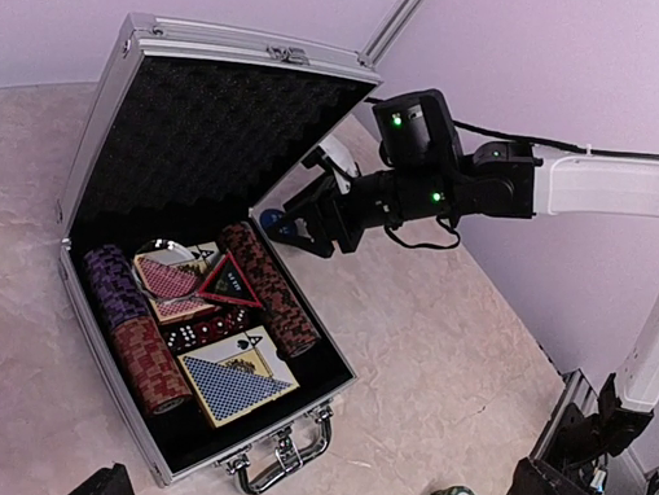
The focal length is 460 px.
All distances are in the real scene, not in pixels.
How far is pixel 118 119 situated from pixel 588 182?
0.38 meters

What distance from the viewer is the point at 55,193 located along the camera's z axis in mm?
389

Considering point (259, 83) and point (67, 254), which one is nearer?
point (259, 83)

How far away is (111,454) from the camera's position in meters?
0.28

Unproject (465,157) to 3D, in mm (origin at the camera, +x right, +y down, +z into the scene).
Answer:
(127, -85, 411)

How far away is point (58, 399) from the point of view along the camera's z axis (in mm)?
282

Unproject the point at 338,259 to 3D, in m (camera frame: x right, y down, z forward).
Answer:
(0.011, 0.015, 0.561)

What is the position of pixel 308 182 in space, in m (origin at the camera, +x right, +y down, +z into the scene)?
(-0.028, -0.090, 0.629)

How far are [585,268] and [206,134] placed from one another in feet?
2.24

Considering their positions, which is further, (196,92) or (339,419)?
(339,419)

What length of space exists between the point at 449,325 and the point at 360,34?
1.878 ft

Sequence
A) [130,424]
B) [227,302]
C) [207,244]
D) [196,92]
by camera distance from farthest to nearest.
[207,244]
[227,302]
[130,424]
[196,92]

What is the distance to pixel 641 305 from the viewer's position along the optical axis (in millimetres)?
659

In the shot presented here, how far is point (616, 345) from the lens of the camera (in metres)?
0.70

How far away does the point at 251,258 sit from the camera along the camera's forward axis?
427 millimetres

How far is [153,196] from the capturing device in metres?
0.35

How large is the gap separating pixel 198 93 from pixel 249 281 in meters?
0.20

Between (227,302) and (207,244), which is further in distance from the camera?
(207,244)

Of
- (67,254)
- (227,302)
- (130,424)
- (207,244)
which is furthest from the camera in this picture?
(207,244)

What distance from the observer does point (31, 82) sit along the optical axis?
1.527 ft

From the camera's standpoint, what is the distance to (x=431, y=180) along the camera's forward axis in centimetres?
43.1

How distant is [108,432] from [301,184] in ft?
1.35

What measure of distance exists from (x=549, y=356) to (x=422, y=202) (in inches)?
21.08
